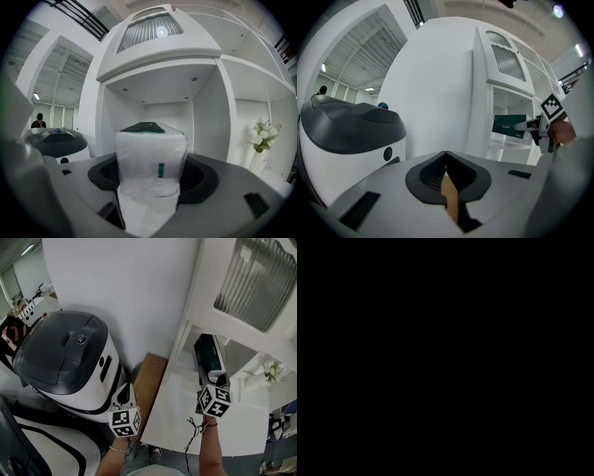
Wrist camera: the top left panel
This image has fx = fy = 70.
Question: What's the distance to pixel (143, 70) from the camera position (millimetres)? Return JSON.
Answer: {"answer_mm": 122}

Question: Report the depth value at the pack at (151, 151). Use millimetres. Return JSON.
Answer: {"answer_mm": 57}

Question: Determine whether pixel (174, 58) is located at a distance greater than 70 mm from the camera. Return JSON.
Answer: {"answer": true}

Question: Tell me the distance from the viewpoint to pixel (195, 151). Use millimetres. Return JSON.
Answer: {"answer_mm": 246}

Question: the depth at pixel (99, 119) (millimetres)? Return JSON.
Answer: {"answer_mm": 155}

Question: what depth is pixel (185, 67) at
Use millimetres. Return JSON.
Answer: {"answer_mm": 104}

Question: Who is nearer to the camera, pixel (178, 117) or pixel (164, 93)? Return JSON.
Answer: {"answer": "pixel (164, 93)"}

